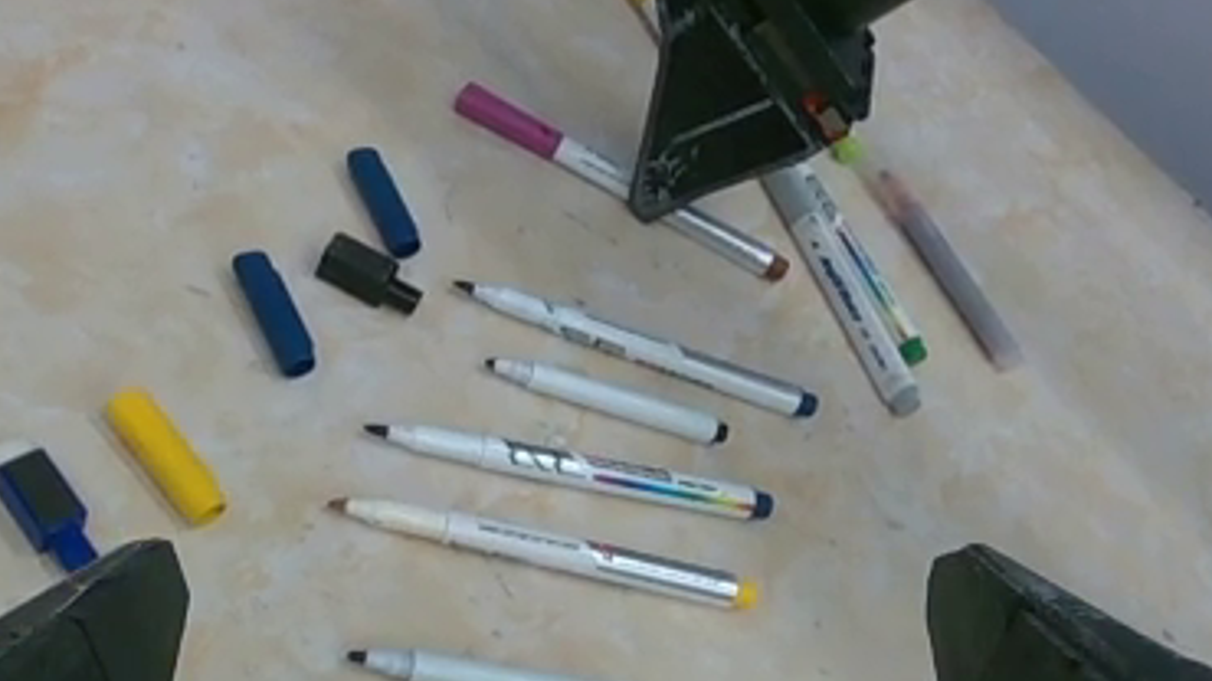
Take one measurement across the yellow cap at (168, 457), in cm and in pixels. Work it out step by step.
Actual size ≈ 4.3 cm
Endpoints: (118, 395), (214, 515)
Size in pixels = √((214 − 118)² + (515 − 395)²) = 154 px
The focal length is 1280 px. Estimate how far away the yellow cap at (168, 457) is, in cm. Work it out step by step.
Depth = focal length × actual size ÷ size in pixels = 1280 × 4.3 ÷ 154 = 35.7 cm
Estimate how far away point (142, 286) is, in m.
0.381
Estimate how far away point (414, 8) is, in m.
0.511
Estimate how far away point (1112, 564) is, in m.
0.481
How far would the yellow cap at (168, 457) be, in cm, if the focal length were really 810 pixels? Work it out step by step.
Depth = focal length × actual size ÷ size in pixels = 810 × 4.3 ÷ 154 = 22.6 cm
